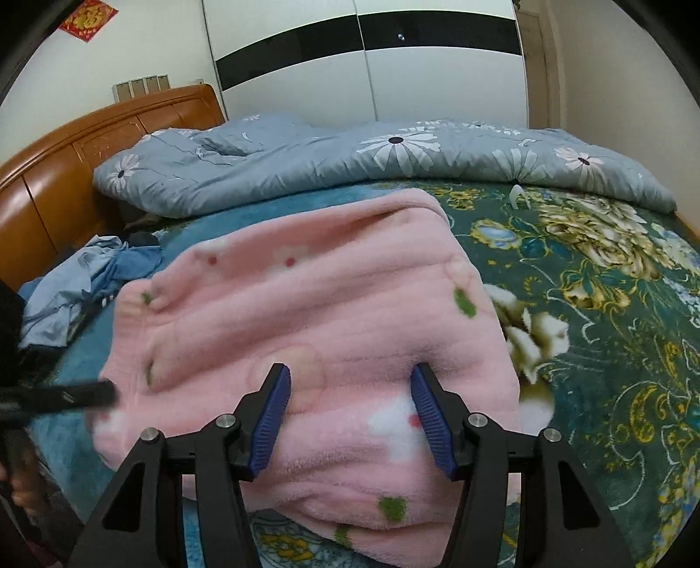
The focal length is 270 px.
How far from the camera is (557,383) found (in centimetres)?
15.0

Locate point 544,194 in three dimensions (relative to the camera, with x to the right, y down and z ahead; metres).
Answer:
(0.380, -0.209, 0.390)

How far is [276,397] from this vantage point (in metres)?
0.090

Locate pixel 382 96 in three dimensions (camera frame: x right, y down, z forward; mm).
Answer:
(205, -1277, 1303)

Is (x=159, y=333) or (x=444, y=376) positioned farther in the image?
(x=159, y=333)

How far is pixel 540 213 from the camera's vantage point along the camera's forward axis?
1.114 ft

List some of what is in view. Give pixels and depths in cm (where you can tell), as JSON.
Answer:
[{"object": "bed", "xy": [613, 349]}, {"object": "grey quilt", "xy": [350, 161], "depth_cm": 51.9}]

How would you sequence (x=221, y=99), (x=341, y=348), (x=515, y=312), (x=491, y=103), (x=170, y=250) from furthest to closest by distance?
(x=221, y=99) > (x=491, y=103) > (x=170, y=250) > (x=515, y=312) > (x=341, y=348)

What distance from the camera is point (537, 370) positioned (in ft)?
0.539

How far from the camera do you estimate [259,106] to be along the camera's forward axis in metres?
1.419

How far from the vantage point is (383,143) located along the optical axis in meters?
0.522

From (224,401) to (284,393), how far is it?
0.047 metres

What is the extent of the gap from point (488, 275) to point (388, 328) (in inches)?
7.69

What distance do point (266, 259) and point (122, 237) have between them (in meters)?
1.060

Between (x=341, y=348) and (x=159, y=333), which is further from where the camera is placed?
(x=159, y=333)

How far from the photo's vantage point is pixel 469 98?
3.893 ft

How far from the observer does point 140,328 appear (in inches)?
5.74

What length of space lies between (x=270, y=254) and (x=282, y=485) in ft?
0.407
